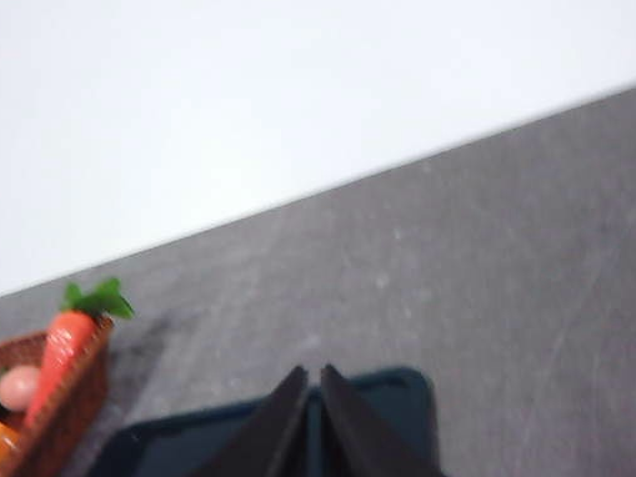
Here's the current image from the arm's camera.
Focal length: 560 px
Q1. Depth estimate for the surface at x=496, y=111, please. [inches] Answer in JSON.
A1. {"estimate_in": 27.4}

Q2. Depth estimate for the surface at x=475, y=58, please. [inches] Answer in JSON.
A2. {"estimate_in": 26.3}

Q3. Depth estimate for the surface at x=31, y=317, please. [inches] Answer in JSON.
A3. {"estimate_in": 31.4}

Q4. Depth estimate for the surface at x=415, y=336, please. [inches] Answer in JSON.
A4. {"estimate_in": 17.0}

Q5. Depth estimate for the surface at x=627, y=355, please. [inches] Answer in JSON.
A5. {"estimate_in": 13.4}

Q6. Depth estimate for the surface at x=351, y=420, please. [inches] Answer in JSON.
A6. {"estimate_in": 3.6}

